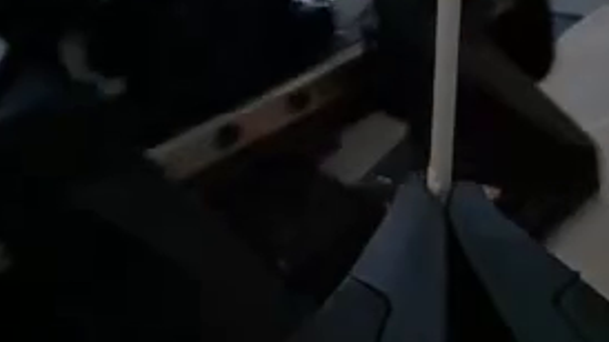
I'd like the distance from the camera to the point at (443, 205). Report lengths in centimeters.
9.8 centimeters
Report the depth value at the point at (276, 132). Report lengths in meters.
0.190 meters
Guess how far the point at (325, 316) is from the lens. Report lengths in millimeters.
68 millimeters
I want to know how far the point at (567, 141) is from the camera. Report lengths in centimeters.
13.0 centimeters
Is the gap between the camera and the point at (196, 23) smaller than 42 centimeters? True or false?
true
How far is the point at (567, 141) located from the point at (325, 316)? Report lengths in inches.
3.2 inches
